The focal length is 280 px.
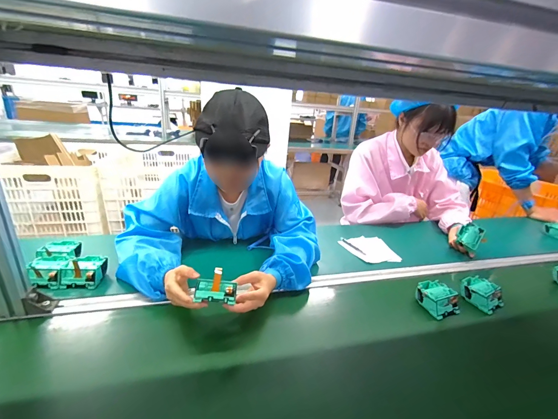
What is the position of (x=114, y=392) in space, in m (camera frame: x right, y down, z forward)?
(-0.251, 0.280, 0.425)

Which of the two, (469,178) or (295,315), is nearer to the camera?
(295,315)

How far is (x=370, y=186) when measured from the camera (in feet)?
3.476

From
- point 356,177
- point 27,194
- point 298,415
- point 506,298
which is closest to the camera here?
point 298,415

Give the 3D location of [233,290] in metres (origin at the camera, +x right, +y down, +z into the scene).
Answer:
(-0.082, 0.146, 0.504)

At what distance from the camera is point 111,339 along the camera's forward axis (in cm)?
51.2

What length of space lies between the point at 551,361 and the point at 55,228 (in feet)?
5.908

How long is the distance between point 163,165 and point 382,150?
4.735 ft

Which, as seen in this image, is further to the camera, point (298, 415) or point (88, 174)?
point (88, 174)

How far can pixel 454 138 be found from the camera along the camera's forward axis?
52.08 inches

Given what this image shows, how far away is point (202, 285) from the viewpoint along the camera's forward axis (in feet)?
1.698

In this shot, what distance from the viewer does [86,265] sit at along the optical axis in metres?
0.628

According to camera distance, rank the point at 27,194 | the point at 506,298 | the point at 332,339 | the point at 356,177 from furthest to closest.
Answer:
the point at 27,194 > the point at 356,177 > the point at 506,298 > the point at 332,339

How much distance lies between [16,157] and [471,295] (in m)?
2.041

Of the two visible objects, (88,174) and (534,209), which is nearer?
(534,209)

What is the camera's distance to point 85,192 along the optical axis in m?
1.320

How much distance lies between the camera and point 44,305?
53.2 cm

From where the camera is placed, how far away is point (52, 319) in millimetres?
524

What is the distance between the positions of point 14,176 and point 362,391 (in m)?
1.549

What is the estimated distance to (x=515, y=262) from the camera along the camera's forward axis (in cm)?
81.7

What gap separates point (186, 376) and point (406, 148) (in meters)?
0.980

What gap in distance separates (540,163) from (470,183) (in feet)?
1.103

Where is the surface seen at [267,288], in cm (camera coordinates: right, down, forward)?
(-2.3, 15.8, 55.8)
